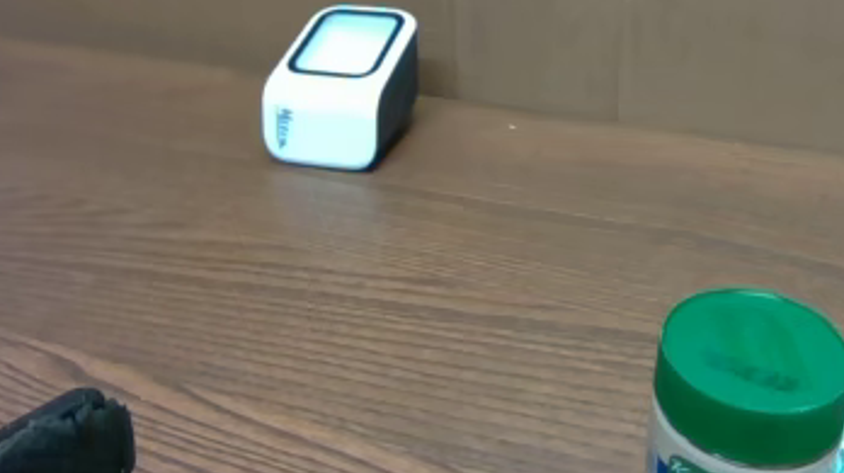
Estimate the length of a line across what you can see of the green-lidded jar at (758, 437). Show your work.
Actual size ≈ 6.1 cm
Edge pixels: (651, 423), (839, 448)
Size in pixels = √((839 - 651)² + (448 - 423)²) = 190 px
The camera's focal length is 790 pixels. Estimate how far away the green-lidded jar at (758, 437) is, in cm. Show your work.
Depth = focal length · actual size / size in pixels = 790 · 6.1 / 190 = 25.4 cm
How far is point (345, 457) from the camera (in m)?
0.329
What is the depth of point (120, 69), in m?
0.768
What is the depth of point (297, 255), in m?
0.468
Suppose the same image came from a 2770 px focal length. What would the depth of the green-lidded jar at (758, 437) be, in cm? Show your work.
Depth = focal length · actual size / size in pixels = 2770 · 6.1 / 190 = 88.9 cm
